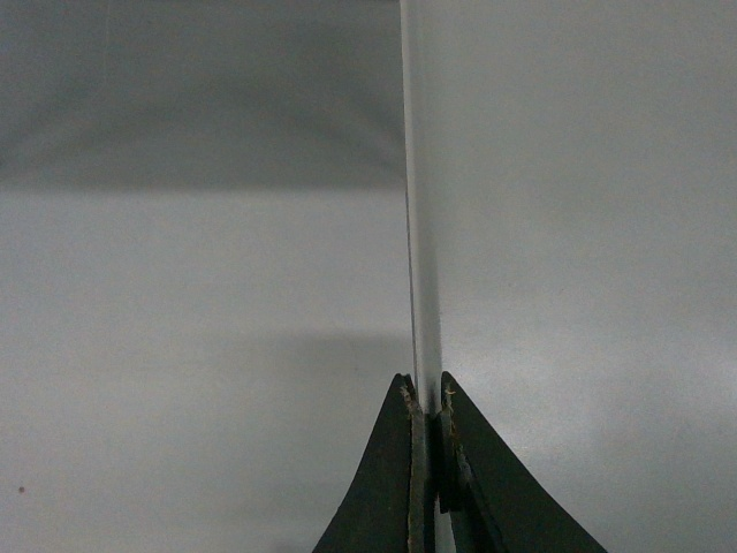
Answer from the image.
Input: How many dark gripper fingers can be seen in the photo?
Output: Two
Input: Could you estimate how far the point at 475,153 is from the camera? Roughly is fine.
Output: 127 millimetres
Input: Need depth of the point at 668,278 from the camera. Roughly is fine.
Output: 120 millimetres
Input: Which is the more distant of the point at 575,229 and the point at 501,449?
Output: the point at 575,229
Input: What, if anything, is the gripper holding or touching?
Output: Its fingers are closed around a thin, pale grey strip or edge.
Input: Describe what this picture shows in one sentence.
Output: A close-up of plain, pale grey surfaces with a narrow strip running up the middle, and dark gripper fingers on either side of it at the bottom.
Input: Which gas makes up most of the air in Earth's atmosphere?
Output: Nitrogen
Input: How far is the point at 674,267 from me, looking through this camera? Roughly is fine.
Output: 122 millimetres
